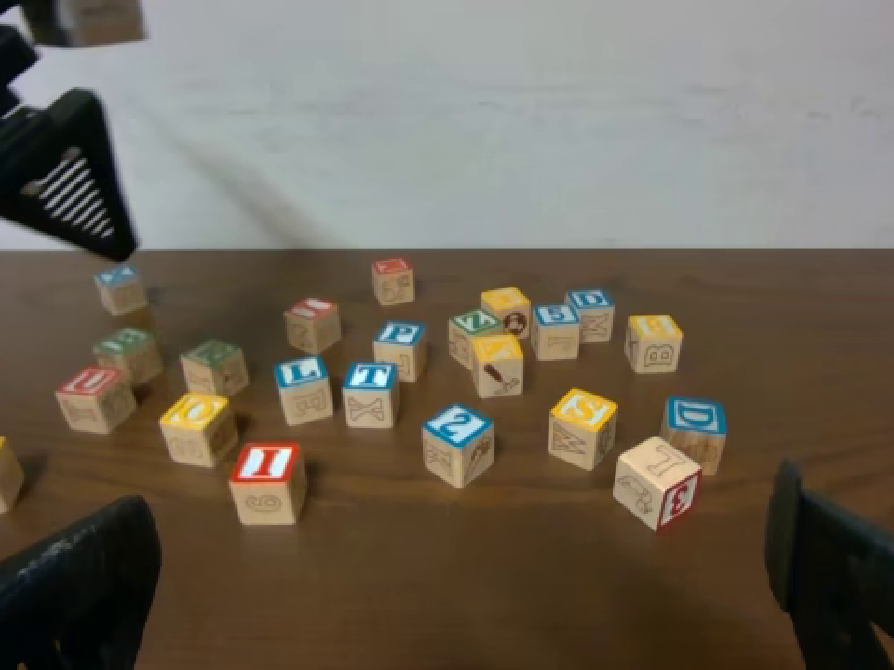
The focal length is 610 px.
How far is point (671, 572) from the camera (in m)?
0.288
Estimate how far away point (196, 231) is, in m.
0.629
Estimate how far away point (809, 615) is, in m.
0.087
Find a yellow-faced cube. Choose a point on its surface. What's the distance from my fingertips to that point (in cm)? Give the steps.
Where the fingertips would meet: at (456, 553), depth ≈ 9.5 cm
Yellow-faced cube: at (196, 421), depth ≈ 34.3 cm
Forward = object depth - fingertip depth = 34.3 - 9.5 = 24.8 cm
Right of the fingertips ≈ -14.8 cm
Down from the fingertips ≈ 1.6 cm
Total distance = √(forward² + right² + down²) = √(24.8² + (-14.8)² + 1.6²) = 28.9 cm
